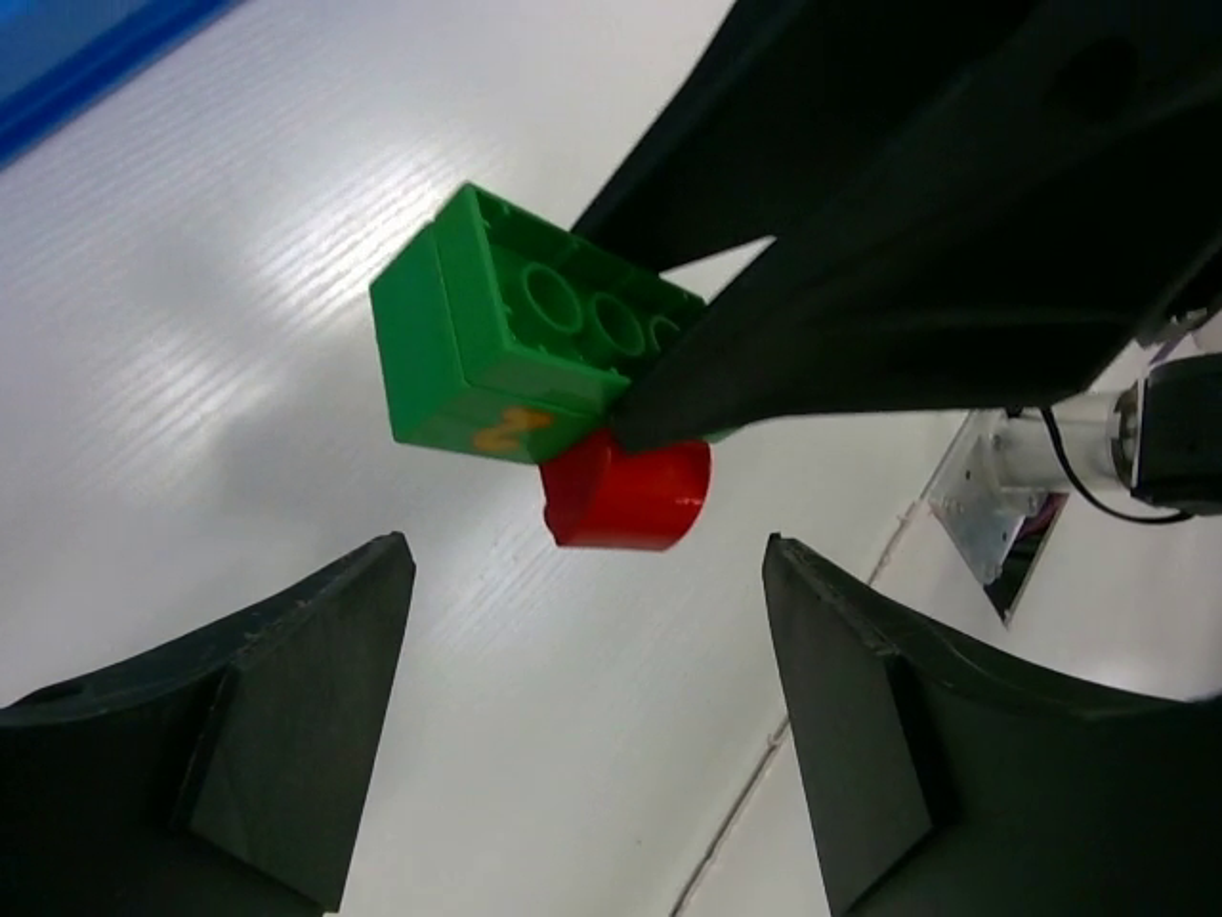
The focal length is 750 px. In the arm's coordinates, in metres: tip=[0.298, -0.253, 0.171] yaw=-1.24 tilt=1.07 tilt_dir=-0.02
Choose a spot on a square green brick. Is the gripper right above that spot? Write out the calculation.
Square green brick: at (558, 319)
Spot straight below the gripper: (584, 552)
Offset right in the image ≈ -0.020 m
Offset up in the image ≈ 0.037 m
Image right, in the arm's axes = (cos(yaw), sin(yaw)) = (cos(-1.24), sin(-1.24)) = (0.325, -0.946)
Image up, in the arm's axes = (-sin(yaw), cos(yaw)) = (0.946, 0.325)
Move = offset right * image right + offset up * image up = -0.020 * (0.325, -0.946) + 0.037 * (0.946, 0.325) = (0.029, 0.031) m
Target = tip + move = (0.298, -0.253) + (0.029, 0.031) = (0.327, -0.222) m
Distance to move = sqrt(0.029^2 + 0.031^2) = 0.042 m
Lined up (within 0.02 m)? 0.042 >= 0.02, so no
